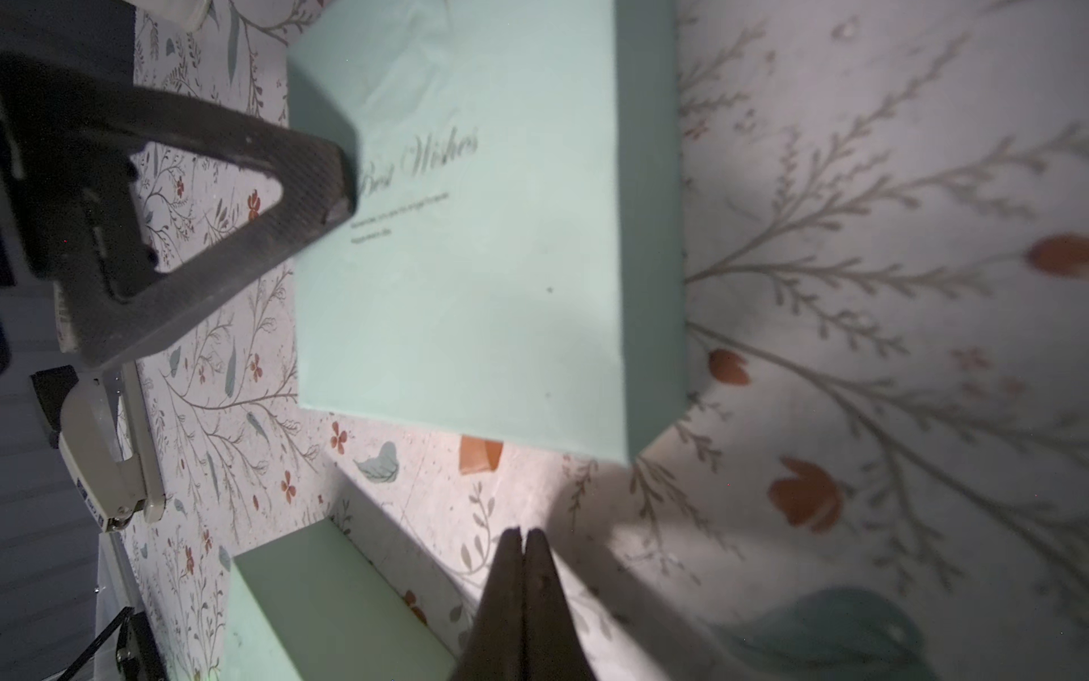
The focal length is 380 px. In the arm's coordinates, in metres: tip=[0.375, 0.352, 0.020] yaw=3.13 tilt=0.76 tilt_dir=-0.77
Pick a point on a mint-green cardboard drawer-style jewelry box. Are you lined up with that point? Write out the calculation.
Mint-green cardboard drawer-style jewelry box: pixel (489, 303)
Where the gripper would land if lowered vertically: (546, 539)
Error right in the picture ≈ 0.008 m (as if seen from straight overhead; perspective puts the point's pixel left of the landing spot)
Error up in the picture ≈ 0.054 m
Picture right, in the arm's axes = (cos(yaw), sin(yaw)) = (cos(3.13), sin(3.13)) = (-1.000, 0.012)
Picture up, in the arm's axes = (-sin(yaw), cos(yaw)) = (-0.012, -1.000)
Move = error right × picture right + error up × picture up = 0.008 × (-1.000, 0.012) + 0.054 × (-0.012, -1.000) = (-0.009, -0.054) m
Goal = tip + move = (0.375, 0.352) + (-0.009, -0.054) = (0.366, 0.298) m
Length of the move = √((-0.009)² + (-0.054)²) = 0.055 m
Lined up (within 0.02 m)? 0.055 ≥ 0.02, so no
